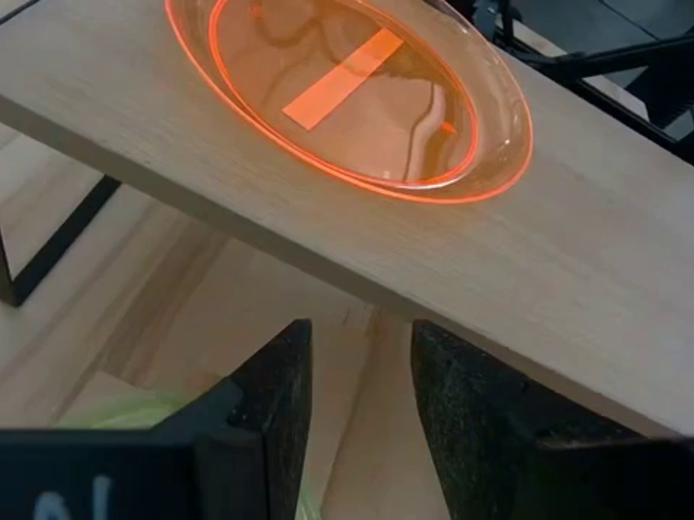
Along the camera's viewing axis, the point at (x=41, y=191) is 25.7 cm out.
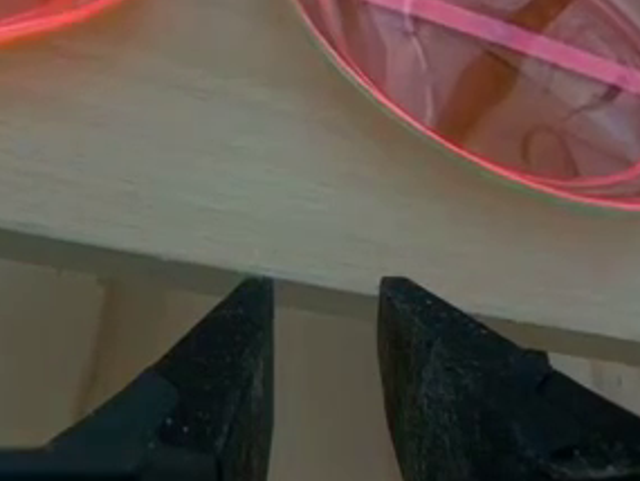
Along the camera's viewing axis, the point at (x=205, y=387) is 7.1 cm out.
